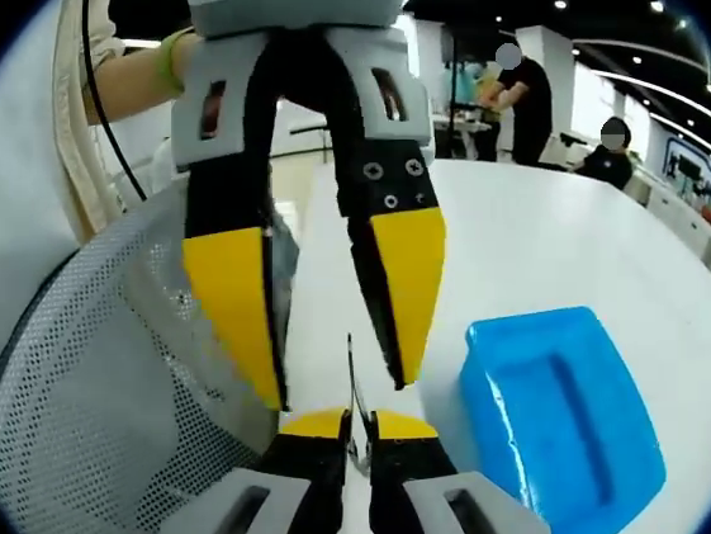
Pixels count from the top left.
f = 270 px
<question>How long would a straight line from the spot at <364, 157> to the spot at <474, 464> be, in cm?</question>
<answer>Just about 18.2 centimeters.</answer>
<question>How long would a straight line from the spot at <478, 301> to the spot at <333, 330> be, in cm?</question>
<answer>Just about 14.5 centimeters.</answer>
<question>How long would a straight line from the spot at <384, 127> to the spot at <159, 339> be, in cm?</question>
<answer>Just about 19.2 centimeters.</answer>
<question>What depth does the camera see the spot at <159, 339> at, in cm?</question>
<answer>Maybe 14.9 centimeters.</answer>
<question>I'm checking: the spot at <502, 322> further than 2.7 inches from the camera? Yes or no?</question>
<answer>Yes</answer>
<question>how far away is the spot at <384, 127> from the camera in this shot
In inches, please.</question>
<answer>That's 2.7 inches.</answer>
